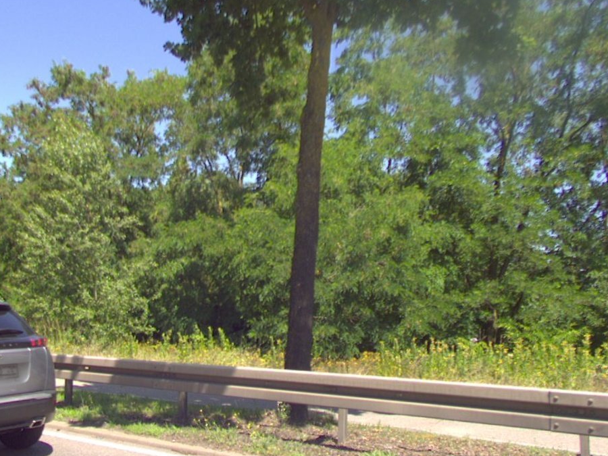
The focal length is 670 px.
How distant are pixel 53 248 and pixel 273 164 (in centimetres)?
862

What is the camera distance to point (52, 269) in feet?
62.7

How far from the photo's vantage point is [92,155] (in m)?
19.6

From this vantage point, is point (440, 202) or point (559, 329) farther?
point (440, 202)

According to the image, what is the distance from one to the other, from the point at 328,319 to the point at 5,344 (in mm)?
13325

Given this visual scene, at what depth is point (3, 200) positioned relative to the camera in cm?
3200

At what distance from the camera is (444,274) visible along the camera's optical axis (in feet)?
60.2

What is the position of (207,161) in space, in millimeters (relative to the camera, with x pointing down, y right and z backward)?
(-2808, -4201, -29299)

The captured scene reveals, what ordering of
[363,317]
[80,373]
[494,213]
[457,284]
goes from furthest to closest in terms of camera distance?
1. [457,284]
2. [494,213]
3. [363,317]
4. [80,373]

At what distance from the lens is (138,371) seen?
542cm

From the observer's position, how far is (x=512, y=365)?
14.7 meters

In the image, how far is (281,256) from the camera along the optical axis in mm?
17008

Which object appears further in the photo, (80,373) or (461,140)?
(461,140)

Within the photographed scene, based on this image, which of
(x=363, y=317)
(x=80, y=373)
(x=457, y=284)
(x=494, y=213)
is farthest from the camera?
(x=457, y=284)

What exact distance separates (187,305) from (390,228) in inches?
373

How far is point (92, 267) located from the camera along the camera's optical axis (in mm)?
20935

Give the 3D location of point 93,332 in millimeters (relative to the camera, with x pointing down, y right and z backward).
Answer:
(786, -1625, -5016)

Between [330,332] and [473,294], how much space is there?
20.6 ft

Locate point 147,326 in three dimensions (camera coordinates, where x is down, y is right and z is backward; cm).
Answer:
(342, -557, -2352)

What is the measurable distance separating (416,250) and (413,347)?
223cm

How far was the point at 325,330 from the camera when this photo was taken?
1581 centimetres

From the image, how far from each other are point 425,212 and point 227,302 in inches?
405

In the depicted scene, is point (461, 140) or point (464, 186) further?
point (461, 140)
